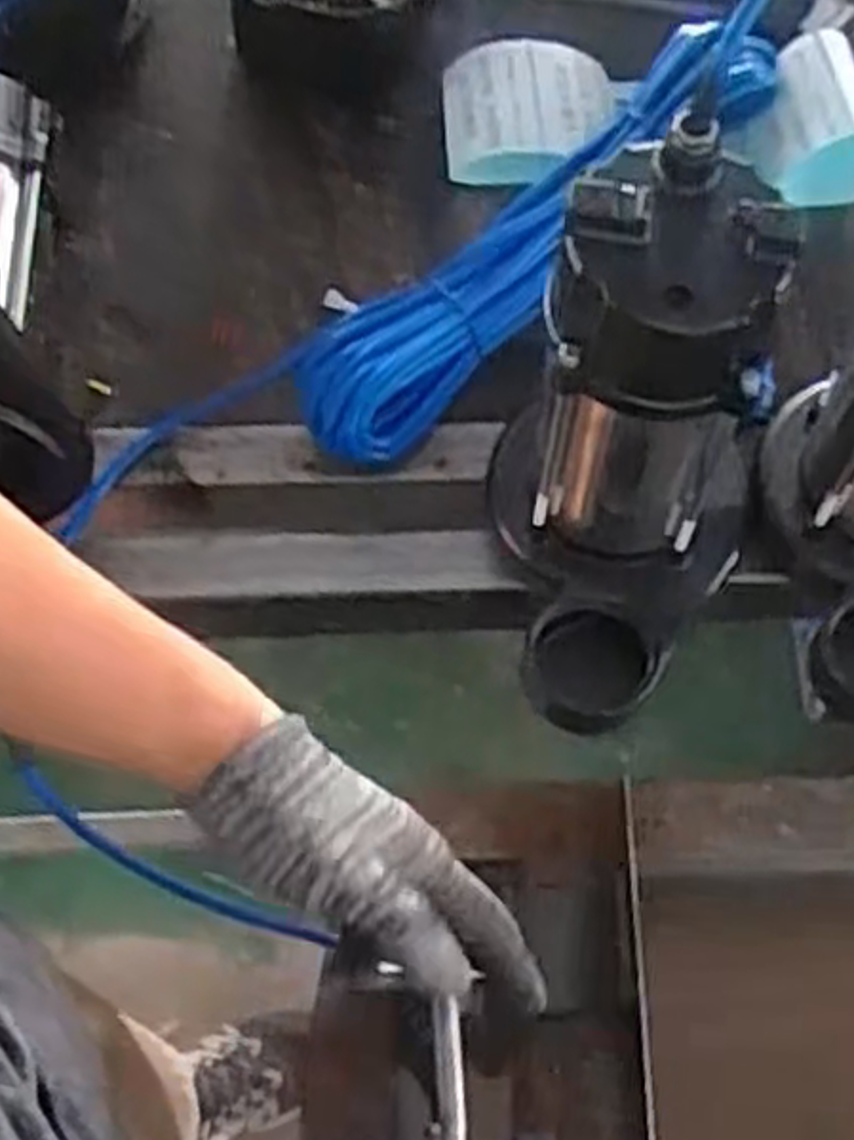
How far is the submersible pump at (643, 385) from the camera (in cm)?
61.8
